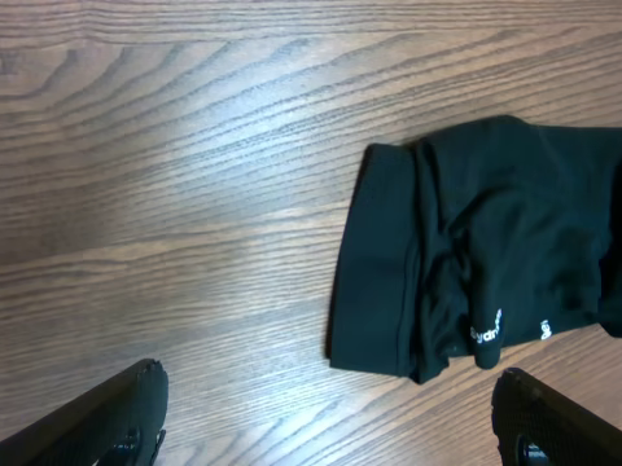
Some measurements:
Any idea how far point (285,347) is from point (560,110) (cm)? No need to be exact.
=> approx. 32 cm
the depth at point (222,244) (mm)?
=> approx. 303 mm
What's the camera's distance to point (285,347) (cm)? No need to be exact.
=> approx. 33 cm
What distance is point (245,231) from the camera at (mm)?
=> approx. 306 mm
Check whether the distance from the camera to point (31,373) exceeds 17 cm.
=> yes
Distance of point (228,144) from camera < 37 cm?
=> yes
